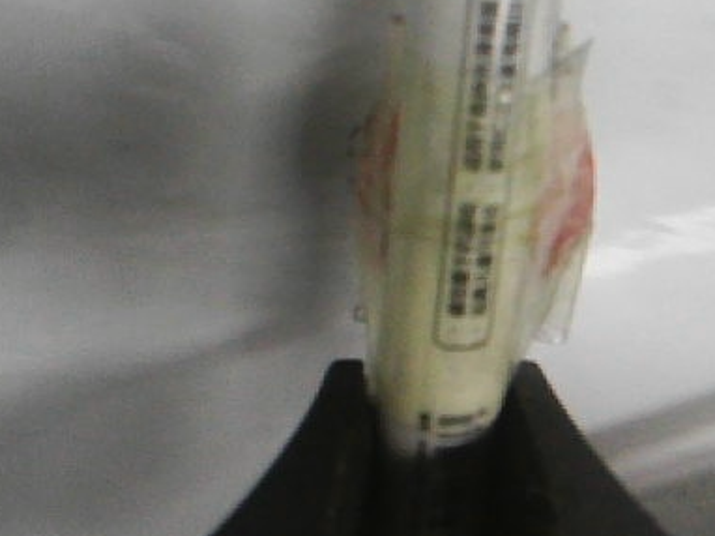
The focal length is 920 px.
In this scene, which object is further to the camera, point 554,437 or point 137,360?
point 137,360

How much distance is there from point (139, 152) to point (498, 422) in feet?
0.200

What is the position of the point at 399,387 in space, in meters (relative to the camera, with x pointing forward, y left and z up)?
(0.095, -0.004, -0.012)

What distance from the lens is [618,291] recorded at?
16.1 cm

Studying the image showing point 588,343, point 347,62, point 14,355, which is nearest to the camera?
point 347,62

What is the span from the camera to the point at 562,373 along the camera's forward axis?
174mm

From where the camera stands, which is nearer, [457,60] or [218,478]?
[457,60]

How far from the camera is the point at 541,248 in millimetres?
96

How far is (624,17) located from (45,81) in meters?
0.077

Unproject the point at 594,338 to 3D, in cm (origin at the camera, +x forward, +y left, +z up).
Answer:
(16.9, -4.3, -1.3)

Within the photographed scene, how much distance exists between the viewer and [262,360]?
15.8cm

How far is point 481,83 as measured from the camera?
0.082 metres

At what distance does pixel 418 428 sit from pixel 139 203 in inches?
2.25

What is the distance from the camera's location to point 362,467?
0.298ft

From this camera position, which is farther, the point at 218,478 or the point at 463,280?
the point at 218,478

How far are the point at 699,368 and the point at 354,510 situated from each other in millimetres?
115

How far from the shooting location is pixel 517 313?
9.4cm

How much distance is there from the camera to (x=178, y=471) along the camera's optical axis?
6.86 inches

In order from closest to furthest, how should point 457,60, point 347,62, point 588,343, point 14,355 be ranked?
1. point 457,60
2. point 347,62
3. point 14,355
4. point 588,343

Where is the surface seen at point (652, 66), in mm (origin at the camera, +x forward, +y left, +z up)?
(130, -43, 29)

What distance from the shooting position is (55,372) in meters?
0.153

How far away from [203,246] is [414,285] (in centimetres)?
5.6
